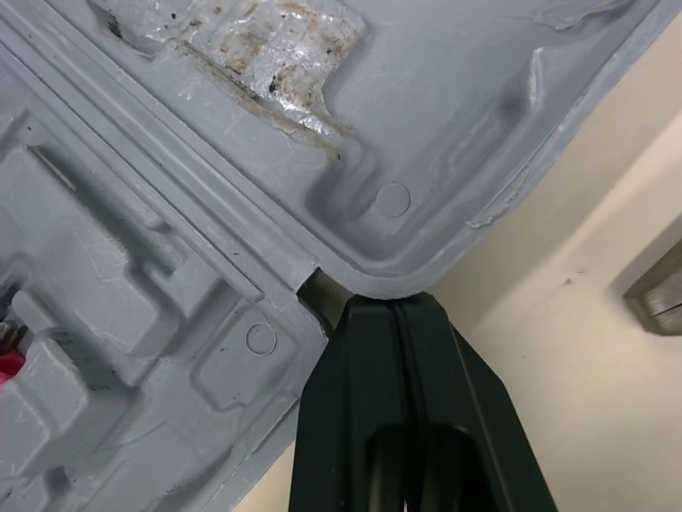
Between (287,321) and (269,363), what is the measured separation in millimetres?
15

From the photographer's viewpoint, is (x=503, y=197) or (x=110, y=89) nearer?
(x=503, y=197)

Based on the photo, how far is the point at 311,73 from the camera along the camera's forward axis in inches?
3.98

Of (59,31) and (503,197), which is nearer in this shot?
(503,197)

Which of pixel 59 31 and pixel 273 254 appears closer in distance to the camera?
pixel 273 254

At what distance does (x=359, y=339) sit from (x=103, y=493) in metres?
0.09

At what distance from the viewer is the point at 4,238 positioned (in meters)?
0.12

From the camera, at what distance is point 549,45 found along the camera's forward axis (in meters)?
0.09

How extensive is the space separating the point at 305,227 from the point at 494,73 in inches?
2.14

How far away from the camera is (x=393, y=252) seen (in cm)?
8.8

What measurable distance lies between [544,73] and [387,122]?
0.112 feet

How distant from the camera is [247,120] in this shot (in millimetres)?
97

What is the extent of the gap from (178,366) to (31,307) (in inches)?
1.77

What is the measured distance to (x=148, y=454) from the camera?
0.11 meters

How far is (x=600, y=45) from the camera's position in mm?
80

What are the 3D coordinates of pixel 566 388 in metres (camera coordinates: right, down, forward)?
(0.051, 0.030, 0.094)

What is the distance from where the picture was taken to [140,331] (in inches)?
3.92

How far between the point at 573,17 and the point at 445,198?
4.6 cm

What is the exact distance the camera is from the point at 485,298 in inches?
3.89

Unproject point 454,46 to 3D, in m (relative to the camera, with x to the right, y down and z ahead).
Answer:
(0.026, -0.049, 0.096)

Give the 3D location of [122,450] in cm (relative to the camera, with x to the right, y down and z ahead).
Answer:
(-5.8, 5.0, 10.8)
